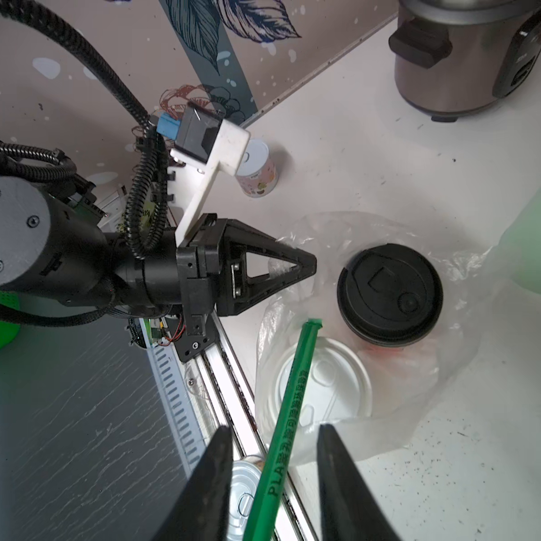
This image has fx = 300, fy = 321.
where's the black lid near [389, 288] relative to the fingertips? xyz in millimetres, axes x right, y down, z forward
[99, -34, 166]

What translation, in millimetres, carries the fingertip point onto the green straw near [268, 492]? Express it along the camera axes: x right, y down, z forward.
[-3, 46, 44]

